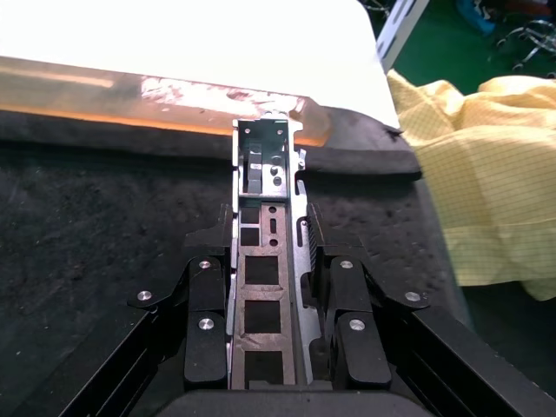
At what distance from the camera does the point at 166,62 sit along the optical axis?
293 millimetres

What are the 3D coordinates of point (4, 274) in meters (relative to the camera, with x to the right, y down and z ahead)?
(-0.127, 0.031, 0.165)

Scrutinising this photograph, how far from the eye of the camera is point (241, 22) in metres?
0.354

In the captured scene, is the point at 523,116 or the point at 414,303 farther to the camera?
the point at 523,116

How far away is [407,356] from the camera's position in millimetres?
96

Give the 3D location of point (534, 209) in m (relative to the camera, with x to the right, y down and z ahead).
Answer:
(0.209, 0.001, 0.324)

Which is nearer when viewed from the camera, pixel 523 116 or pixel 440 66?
pixel 523 116

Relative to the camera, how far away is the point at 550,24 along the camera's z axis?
2353mm

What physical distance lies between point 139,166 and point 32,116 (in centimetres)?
6.5

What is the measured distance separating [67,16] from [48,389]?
32.2 centimetres

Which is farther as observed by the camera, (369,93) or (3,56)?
(369,93)

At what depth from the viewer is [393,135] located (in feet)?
0.994

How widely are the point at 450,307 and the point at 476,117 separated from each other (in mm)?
273

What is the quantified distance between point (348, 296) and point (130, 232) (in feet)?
0.447

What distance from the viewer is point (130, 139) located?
21.6cm

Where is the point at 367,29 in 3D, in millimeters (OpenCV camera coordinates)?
(94, -189, 409)

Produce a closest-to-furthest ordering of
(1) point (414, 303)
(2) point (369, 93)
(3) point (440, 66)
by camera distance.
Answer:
(1) point (414, 303), (2) point (369, 93), (3) point (440, 66)

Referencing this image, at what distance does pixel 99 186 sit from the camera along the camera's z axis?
202mm

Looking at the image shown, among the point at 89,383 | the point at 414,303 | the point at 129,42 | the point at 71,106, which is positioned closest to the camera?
the point at 89,383

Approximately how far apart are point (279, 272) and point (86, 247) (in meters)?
0.108

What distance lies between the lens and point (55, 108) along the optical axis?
22.0cm

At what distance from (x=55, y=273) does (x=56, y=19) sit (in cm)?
22.7

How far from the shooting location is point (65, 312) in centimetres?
16.5
